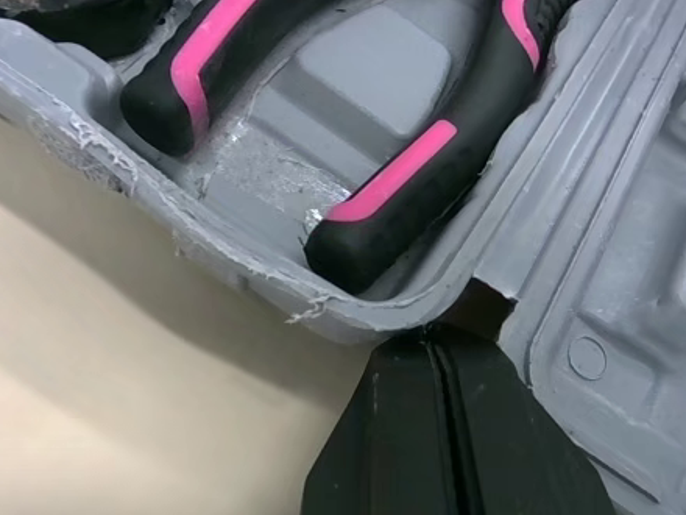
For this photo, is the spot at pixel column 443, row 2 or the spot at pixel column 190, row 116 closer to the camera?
the spot at pixel column 190, row 116
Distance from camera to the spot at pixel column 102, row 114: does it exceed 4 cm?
yes
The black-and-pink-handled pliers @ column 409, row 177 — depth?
9.2 cm
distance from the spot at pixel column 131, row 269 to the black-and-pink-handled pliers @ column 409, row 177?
4.9 cm
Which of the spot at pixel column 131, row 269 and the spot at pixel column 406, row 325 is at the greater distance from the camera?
the spot at pixel column 131, row 269
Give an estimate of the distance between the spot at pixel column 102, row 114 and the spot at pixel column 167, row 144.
1.0 cm
